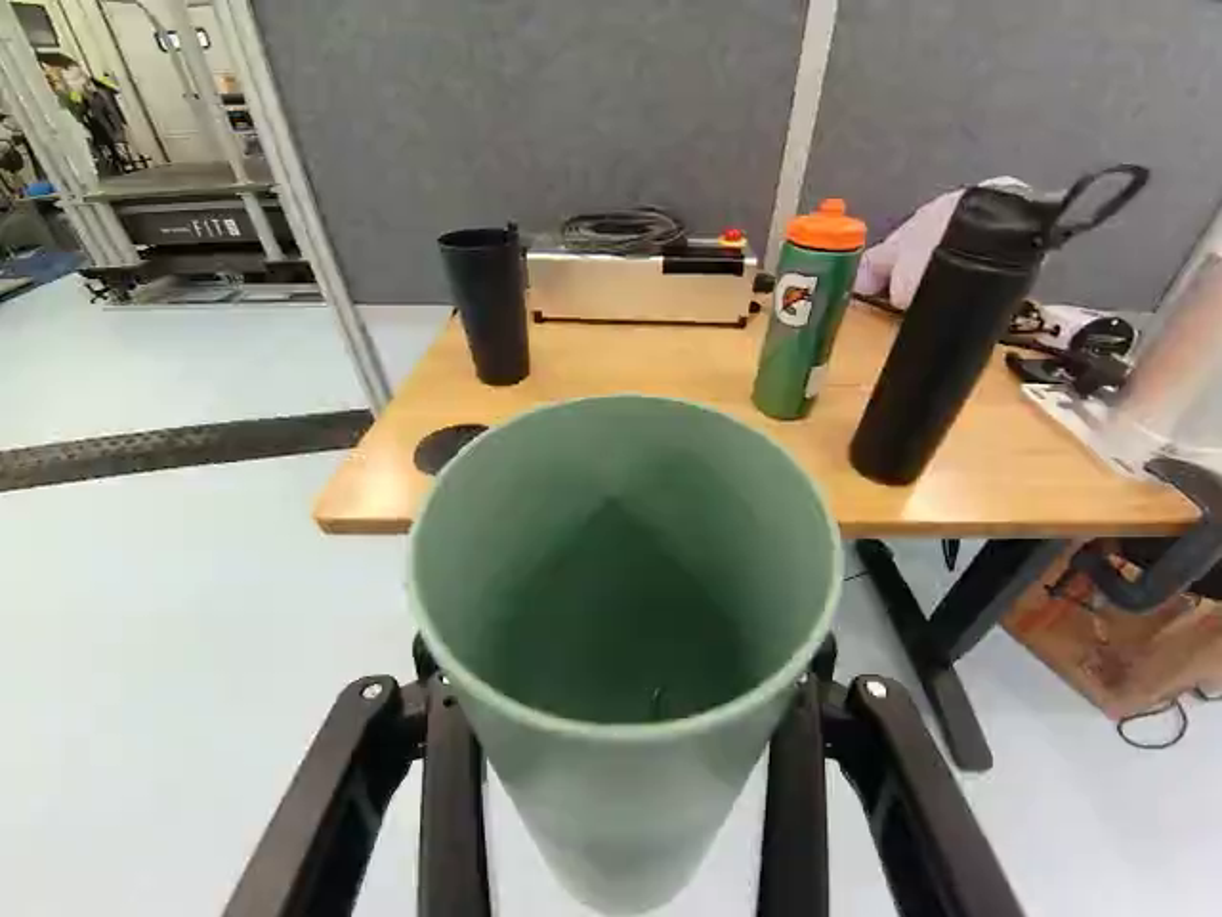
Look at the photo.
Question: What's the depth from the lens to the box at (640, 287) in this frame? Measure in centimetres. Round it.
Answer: 70

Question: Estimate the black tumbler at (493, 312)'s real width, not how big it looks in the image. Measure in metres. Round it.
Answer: 0.08

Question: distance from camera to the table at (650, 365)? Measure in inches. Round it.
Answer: 25

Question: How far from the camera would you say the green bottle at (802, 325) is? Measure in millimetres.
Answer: 461

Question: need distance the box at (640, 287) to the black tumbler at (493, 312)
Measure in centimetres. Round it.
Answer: 27

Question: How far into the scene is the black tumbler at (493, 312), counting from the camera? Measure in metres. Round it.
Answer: 0.52

